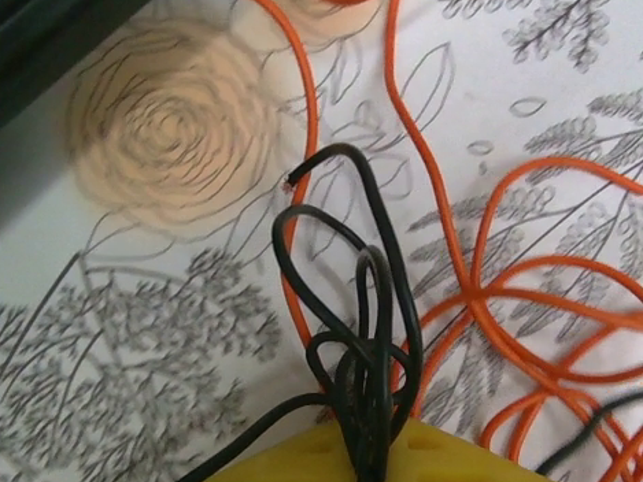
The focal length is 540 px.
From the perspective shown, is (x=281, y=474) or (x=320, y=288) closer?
(x=281, y=474)

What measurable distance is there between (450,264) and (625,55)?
2.25 inches

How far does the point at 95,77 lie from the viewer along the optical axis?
0.104 meters

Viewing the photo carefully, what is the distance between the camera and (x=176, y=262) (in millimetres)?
100

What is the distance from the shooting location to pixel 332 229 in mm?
101

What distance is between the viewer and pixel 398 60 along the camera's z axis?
0.105 m

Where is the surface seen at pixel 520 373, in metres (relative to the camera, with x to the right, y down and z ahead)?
(0.037, 0.025, 0.097)

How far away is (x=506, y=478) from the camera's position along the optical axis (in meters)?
0.068

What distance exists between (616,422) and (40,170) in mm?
117

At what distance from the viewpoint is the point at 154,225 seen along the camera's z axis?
10.1 centimetres

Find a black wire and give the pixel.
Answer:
[376,401]

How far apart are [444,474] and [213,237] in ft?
0.188

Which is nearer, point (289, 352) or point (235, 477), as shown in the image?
point (235, 477)

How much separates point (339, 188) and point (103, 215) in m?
0.044

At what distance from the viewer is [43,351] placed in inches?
3.85

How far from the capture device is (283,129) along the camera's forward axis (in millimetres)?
103

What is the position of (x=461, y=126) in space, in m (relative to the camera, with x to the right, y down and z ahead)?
(0.027, -0.022, 0.103)
